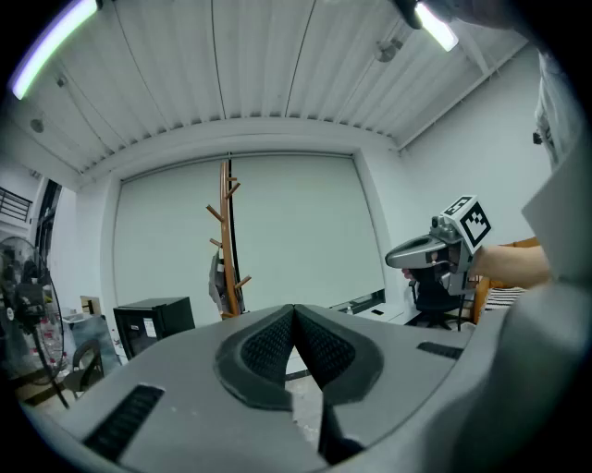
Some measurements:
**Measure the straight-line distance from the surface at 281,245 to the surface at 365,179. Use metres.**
1.4 meters.

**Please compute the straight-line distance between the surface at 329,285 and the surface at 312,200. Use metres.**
1.0 meters.

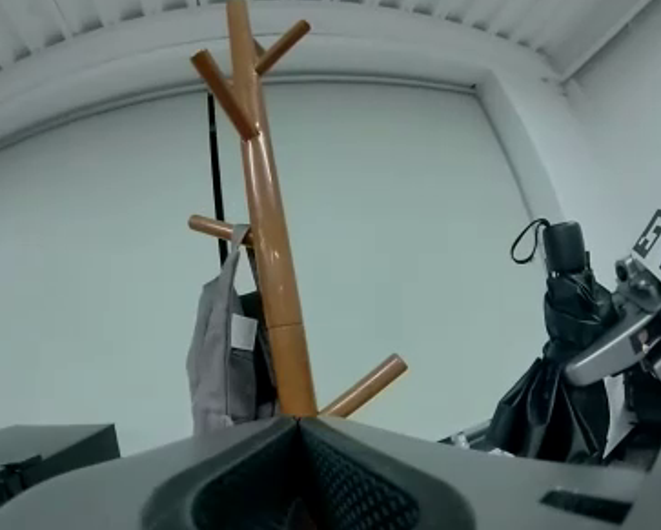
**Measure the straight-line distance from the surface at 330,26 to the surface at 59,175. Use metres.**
1.6 meters.

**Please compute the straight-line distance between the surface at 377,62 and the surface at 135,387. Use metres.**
2.0 meters.

